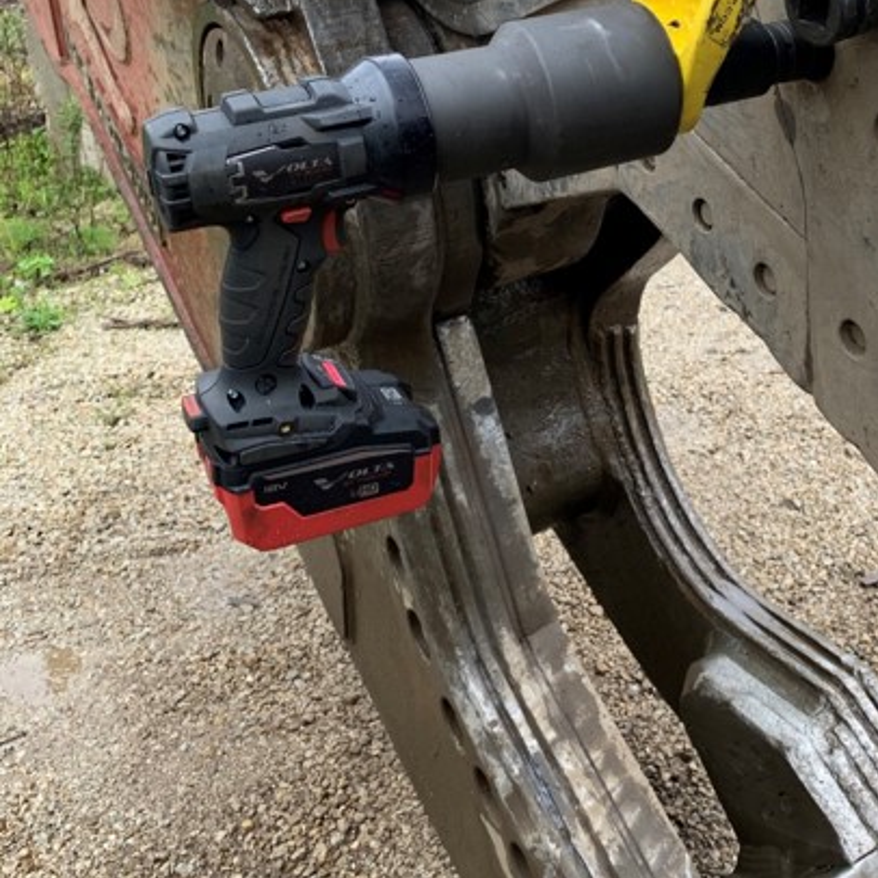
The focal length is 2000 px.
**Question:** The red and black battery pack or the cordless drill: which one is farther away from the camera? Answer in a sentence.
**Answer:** The red and black battery pack is deeper.

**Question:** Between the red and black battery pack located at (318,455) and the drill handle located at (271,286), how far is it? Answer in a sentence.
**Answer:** It's about 13.1 centimeters.

